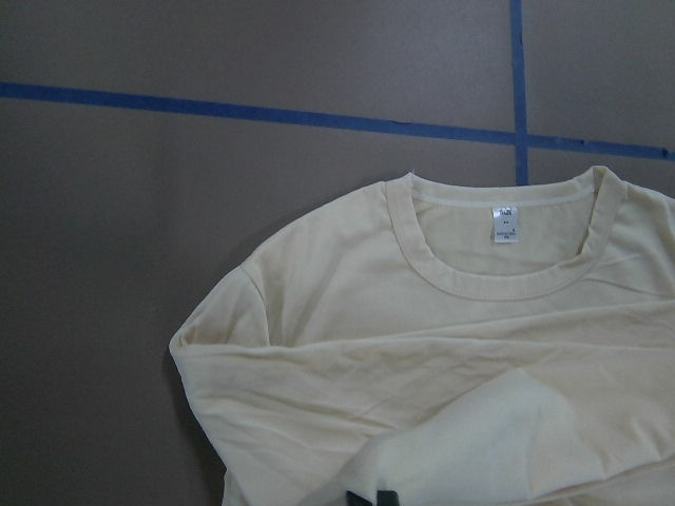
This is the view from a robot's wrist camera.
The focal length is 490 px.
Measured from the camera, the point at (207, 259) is 32.6 centimetres away.
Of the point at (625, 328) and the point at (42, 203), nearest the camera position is the point at (42, 203).
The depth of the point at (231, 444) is 31.0 centimetres.
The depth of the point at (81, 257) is 31.3 centimetres.
